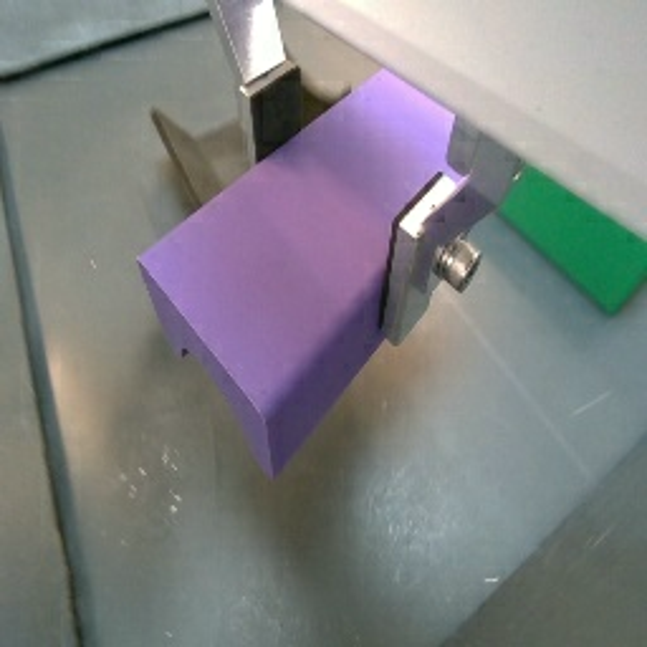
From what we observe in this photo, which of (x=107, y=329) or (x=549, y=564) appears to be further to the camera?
(x=107, y=329)

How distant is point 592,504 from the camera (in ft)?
0.642

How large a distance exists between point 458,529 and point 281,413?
138 millimetres

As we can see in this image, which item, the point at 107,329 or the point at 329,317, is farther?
the point at 107,329

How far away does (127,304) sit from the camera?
266 mm

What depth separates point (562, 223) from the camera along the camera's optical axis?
266 mm

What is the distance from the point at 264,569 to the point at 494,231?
240 mm

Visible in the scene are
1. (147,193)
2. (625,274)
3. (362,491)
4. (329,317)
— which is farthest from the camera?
(147,193)

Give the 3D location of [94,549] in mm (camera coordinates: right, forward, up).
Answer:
(-111, 196, -85)

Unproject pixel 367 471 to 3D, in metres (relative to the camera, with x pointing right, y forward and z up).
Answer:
(0.028, 0.215, -0.060)

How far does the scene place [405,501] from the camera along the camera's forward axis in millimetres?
208

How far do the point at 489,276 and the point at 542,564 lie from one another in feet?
0.482

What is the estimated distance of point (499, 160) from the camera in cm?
9.8

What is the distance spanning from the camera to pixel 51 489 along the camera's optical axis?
20.3cm

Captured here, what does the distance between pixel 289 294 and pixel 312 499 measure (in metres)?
0.115

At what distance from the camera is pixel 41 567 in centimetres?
17.8

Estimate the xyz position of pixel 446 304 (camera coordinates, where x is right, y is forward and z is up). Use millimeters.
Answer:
(88, 267, 10)

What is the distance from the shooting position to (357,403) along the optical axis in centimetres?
23.3

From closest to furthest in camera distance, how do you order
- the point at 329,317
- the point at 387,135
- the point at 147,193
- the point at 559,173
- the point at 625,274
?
1. the point at 559,173
2. the point at 329,317
3. the point at 387,135
4. the point at 625,274
5. the point at 147,193

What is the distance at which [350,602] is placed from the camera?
18.6 centimetres

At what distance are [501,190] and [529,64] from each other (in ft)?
0.142

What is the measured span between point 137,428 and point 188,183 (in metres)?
0.124

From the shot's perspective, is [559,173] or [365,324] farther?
[365,324]
